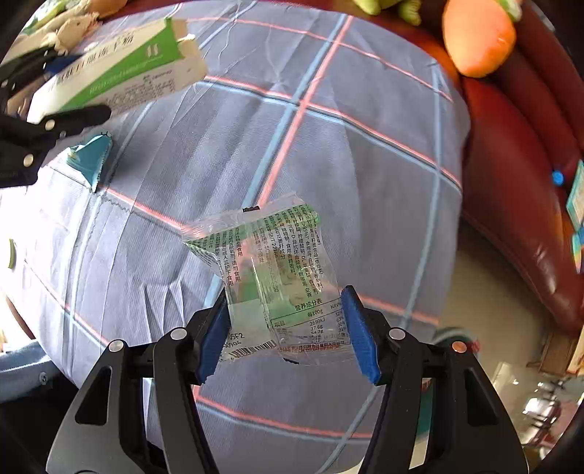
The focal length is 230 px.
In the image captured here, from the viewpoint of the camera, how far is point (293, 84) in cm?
20.7

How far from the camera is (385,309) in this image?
18.2cm

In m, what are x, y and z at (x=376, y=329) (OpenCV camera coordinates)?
(0.033, 0.036, 0.075)

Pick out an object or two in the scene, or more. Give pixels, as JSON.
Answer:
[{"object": "teal wrapper", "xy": [91, 160]}]

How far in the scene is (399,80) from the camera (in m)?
0.22

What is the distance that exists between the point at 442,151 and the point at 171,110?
31.5 centimetres

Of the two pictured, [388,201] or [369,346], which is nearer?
[369,346]

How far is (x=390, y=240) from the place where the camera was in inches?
7.48

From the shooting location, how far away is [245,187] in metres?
0.19

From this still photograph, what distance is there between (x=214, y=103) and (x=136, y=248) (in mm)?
165

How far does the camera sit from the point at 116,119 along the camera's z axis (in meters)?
0.19

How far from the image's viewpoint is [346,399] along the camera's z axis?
168mm

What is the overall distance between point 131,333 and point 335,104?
0.31m

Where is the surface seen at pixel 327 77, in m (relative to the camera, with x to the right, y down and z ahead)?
(0.045, -0.183, 0.212)

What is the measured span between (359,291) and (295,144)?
14.4cm

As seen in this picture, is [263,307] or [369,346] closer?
[369,346]

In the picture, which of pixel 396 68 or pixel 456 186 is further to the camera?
pixel 396 68

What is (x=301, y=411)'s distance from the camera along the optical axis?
0.538ft
